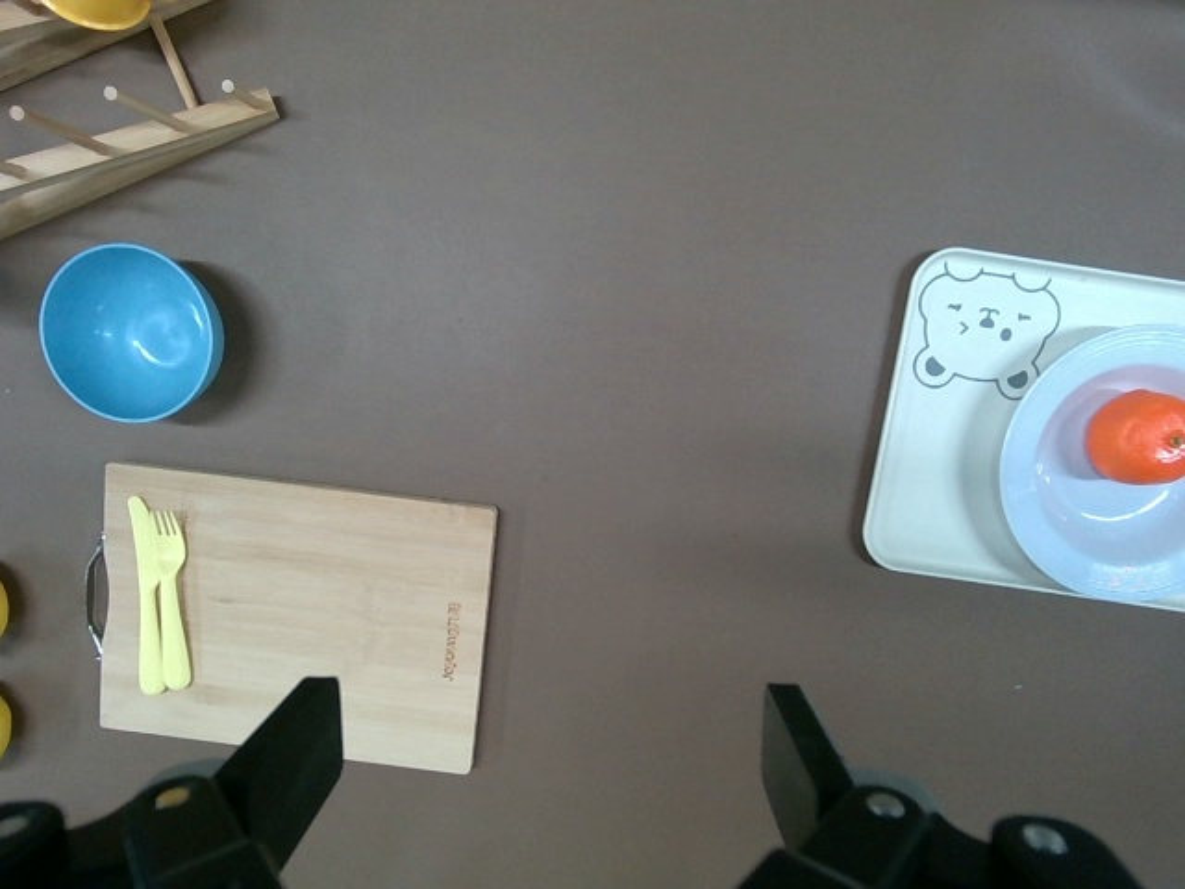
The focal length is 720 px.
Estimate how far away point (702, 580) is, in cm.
61.3
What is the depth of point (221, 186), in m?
0.578
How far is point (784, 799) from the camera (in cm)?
13.3
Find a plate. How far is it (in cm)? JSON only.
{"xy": [1108, 538], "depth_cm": 59.9}
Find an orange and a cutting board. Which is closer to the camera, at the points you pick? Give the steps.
Orange: pixel (1137, 430), depth ≈ 53.3 cm
Cutting board: pixel (360, 588), depth ≈ 60.4 cm
Comparison: 53.3 < 60.4
Closer to the camera: orange
